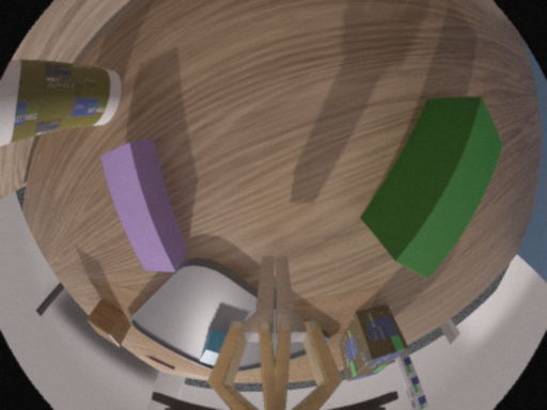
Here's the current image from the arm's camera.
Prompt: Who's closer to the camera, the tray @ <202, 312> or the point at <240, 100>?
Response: The point at <240, 100>.

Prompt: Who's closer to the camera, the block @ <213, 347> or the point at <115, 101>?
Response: The point at <115, 101>.

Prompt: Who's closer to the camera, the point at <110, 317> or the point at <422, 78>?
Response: The point at <422, 78>.

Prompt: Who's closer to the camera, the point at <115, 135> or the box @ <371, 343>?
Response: The point at <115, 135>.

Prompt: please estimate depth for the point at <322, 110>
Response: Around 12.1 cm.

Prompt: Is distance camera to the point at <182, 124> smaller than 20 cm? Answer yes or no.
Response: Yes.

